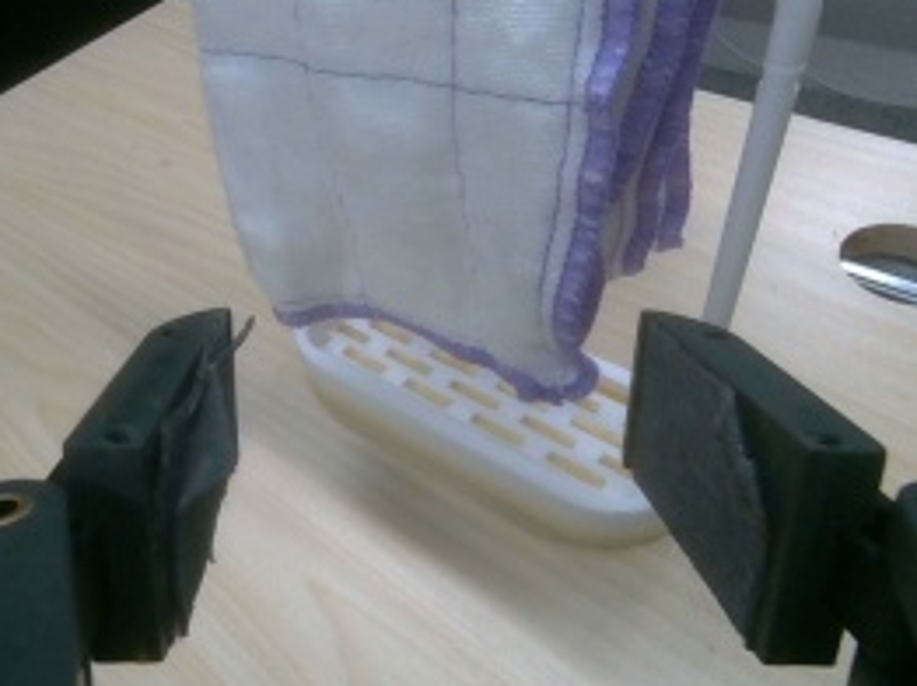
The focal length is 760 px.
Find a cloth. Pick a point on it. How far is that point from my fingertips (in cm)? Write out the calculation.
Where the fingertips would meet: at (422, 355), depth: about 11.2 cm
Cloth: at (453, 33), depth: about 16.4 cm
Ahead = object depth - fingertip depth = 16.4 - 11.2 = 5.2 cm
Right of the fingertips: about 1.1 cm
Down from the fingertips: about -6.6 cm
Straight-line distance = sqrt(ahead^2 + right^2 + down^2) = sqrt(5.2^2 + 1.1^2 + (-6.6)^2) = 8.5 cm
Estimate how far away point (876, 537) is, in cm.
6.9
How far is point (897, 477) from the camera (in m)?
0.26
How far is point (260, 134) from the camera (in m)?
0.21
